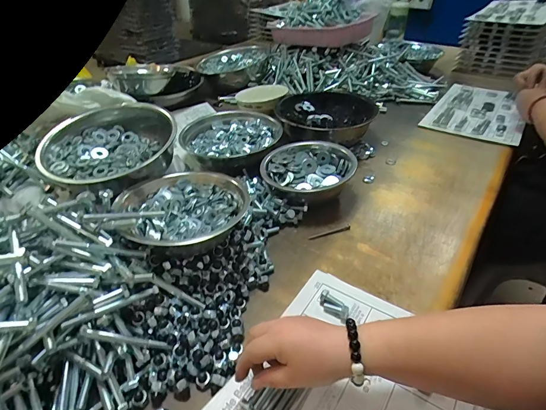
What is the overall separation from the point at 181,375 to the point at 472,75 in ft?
4.518

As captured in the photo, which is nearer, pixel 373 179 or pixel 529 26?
pixel 373 179

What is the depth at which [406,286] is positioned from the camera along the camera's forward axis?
0.491 m

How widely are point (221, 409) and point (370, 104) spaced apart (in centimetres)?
73.5

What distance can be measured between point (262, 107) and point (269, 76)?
1.081ft

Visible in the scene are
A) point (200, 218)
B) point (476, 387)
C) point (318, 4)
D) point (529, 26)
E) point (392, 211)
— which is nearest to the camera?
point (476, 387)

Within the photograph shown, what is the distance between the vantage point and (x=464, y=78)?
1284 mm

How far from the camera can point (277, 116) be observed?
2.573 ft

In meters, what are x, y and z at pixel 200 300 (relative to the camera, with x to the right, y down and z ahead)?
(-0.092, 0.122, 0.433)

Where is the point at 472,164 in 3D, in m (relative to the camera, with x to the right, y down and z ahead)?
(0.440, -0.089, 0.751)

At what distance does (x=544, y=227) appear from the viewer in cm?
78.1

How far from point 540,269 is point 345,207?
630mm

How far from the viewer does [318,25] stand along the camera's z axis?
1.030 meters

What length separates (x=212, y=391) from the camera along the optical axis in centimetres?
37.8

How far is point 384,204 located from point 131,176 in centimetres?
45.1

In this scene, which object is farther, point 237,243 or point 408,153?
point 408,153

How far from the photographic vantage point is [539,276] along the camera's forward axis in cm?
90.3

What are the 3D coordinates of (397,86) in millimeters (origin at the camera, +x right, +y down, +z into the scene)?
(391, -371, 1064)

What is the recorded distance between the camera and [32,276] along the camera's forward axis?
0.386 metres

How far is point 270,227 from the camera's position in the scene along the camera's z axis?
589mm

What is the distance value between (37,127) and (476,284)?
1.147 metres

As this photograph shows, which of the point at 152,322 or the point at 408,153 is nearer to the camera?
the point at 152,322

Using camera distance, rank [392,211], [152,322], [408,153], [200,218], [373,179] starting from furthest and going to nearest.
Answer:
[408,153] → [373,179] → [392,211] → [200,218] → [152,322]
